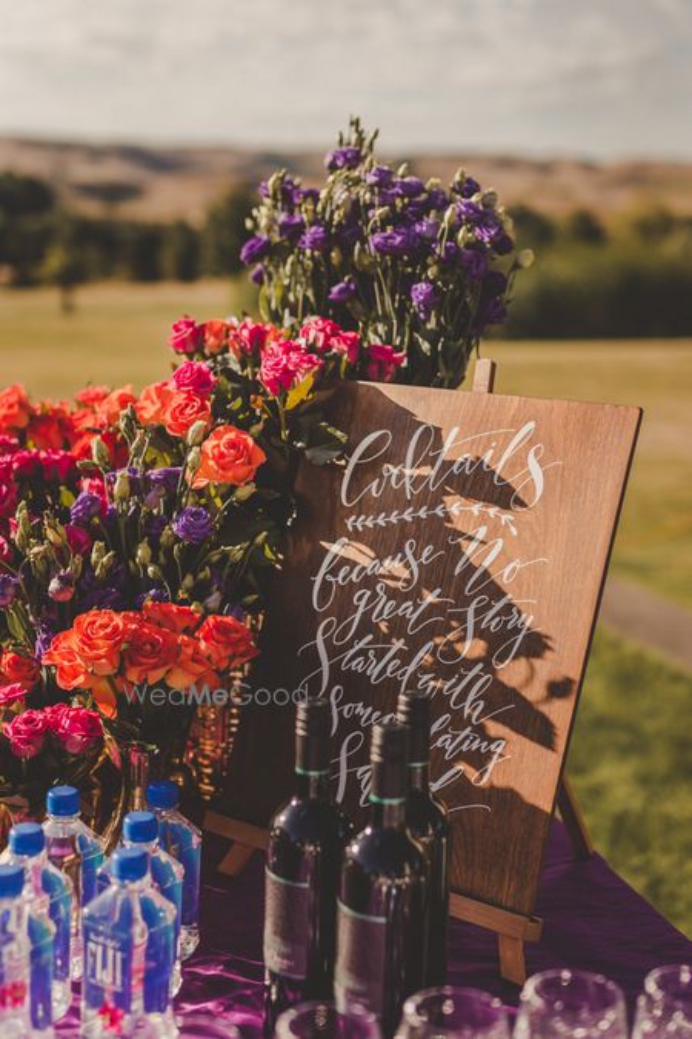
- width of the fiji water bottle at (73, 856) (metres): 0.06
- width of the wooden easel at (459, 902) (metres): 0.43
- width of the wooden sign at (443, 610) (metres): 0.36
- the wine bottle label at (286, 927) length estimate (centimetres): 10
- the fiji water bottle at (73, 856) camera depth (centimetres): 178
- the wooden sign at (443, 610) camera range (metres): 1.94
